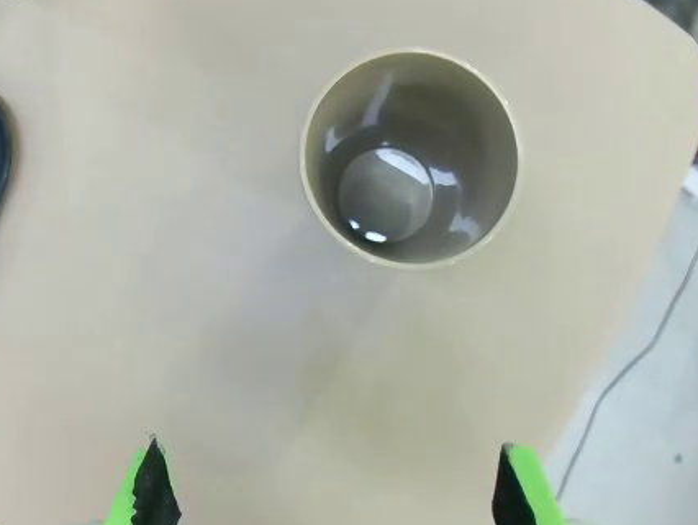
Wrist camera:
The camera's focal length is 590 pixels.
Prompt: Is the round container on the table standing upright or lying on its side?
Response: It is standing upright with its open top facing the camera.

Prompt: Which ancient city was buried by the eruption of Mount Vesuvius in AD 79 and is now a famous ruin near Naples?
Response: The city was Pompeii.

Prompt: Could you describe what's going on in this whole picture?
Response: A camera looks down on a pale tan tabletop with a shiny brownish cup standing near the top. Two green and black gripper fingertips poke in from the bottom edge, and a dark object is partly visible at the left. Past the table's edge on the right, a thin cable runs across a light grey floor.

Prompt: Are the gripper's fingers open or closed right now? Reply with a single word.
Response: Open

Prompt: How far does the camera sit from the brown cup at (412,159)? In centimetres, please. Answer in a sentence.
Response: In this image, the depth of the brown cup at (412,159) is roughly 37.8 cm.

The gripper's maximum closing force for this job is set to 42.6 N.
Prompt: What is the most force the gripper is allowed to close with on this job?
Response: The gripper may close with at most 42.6 N.

